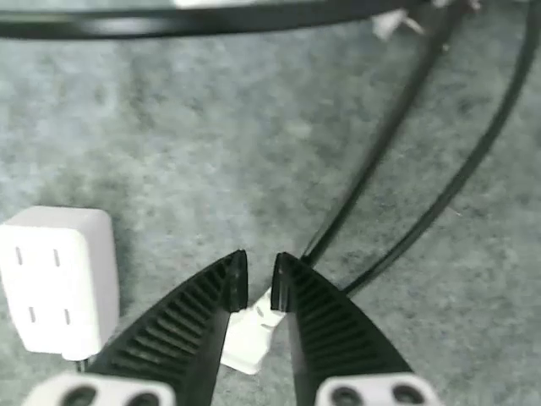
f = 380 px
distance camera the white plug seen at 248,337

145 millimeters.

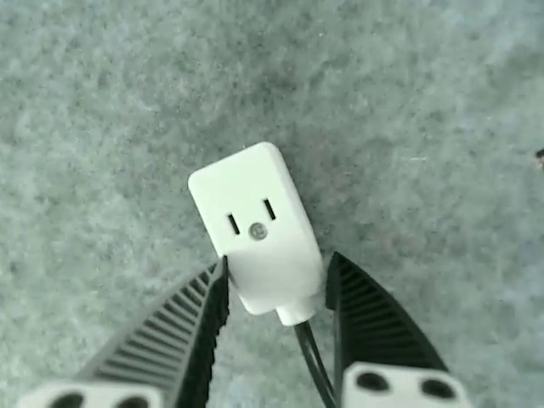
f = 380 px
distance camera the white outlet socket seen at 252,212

117 millimeters.

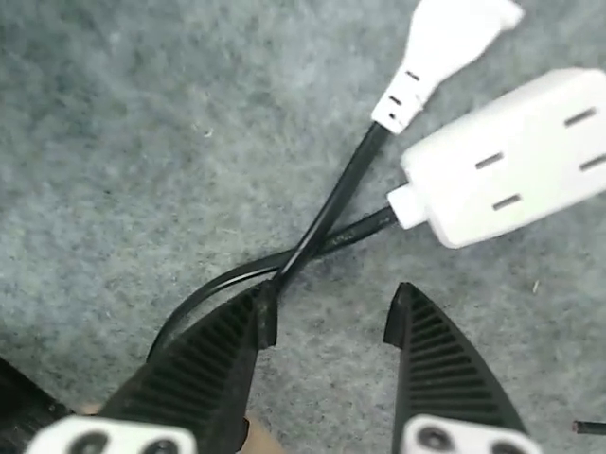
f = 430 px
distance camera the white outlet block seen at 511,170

105 millimeters.

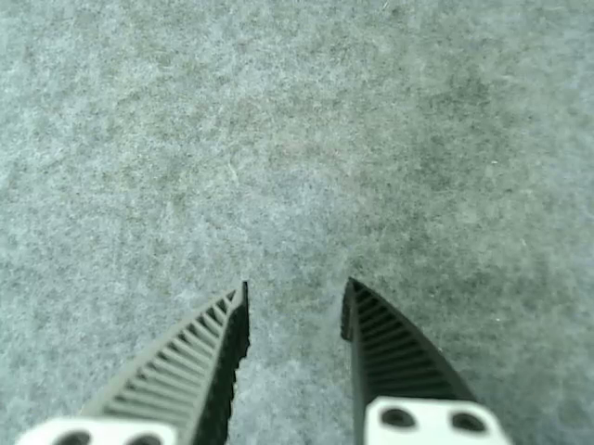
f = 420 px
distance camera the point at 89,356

166 millimeters.

